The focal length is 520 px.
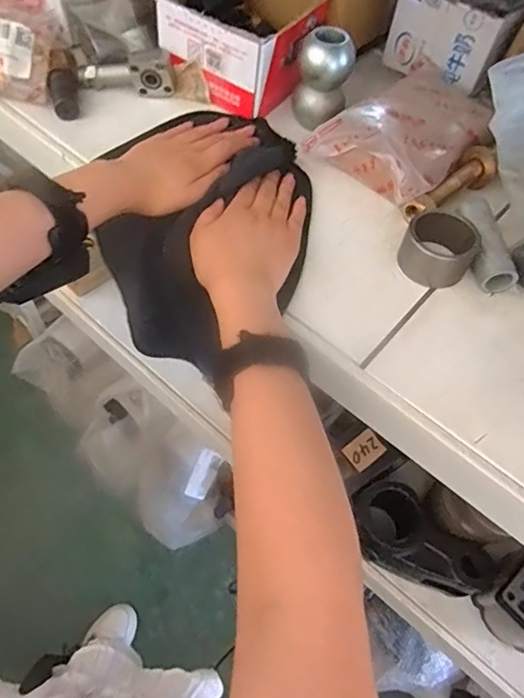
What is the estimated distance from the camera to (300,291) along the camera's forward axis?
1.395 ft

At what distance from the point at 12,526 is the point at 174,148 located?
1.337 meters

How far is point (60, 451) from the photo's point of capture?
151.6cm

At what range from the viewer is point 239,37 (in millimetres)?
480

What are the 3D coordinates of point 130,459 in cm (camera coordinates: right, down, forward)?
(-25.4, 21.3, 100.6)

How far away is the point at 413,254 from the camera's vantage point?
43.9 cm

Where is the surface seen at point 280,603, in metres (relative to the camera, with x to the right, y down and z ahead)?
(0.008, 0.109, 0.226)

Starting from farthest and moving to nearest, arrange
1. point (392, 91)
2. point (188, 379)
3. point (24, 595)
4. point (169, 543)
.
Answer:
point (24, 595) > point (169, 543) > point (188, 379) > point (392, 91)

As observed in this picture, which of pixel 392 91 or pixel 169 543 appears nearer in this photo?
pixel 392 91

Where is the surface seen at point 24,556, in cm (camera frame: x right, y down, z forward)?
(-64.6, 56.2, 141.6)

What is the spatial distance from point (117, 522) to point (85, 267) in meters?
1.184

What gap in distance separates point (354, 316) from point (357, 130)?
0.177 m

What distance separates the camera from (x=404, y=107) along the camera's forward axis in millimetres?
491

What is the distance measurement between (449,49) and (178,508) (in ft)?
2.671

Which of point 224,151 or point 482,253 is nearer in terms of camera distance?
point 482,253

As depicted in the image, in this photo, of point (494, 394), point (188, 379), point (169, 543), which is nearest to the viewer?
point (494, 394)

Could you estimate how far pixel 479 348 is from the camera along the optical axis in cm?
41.8

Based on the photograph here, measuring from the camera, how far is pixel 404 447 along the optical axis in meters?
0.379

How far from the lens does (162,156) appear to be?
45.5 centimetres

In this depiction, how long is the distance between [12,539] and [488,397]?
1.431 meters

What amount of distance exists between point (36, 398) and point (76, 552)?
454 millimetres

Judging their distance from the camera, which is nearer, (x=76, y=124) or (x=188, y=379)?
(x=76, y=124)

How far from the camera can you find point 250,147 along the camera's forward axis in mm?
494
